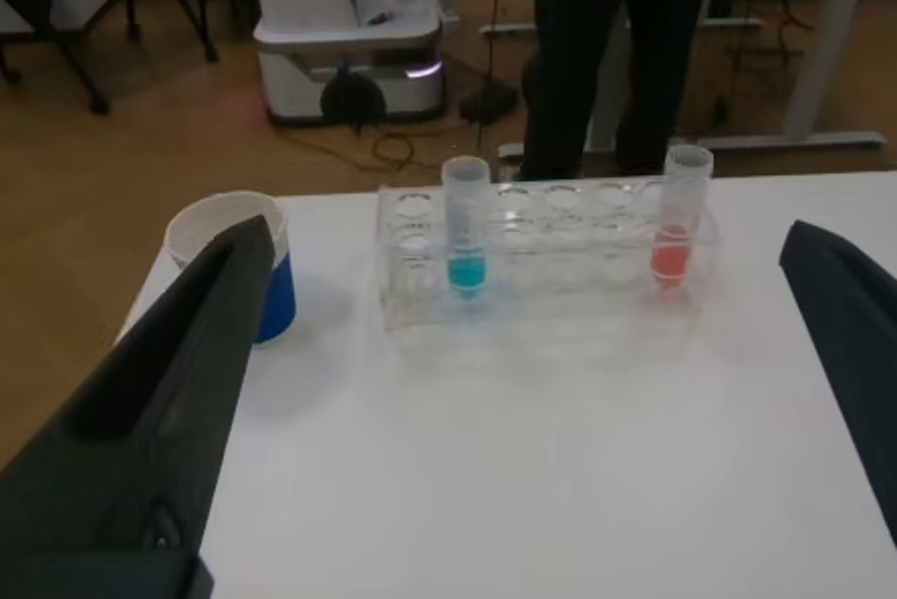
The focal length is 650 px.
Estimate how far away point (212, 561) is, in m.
0.349
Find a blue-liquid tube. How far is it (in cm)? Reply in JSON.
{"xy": [468, 186], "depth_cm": 41.7}
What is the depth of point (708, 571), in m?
0.342
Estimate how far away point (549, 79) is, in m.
1.406
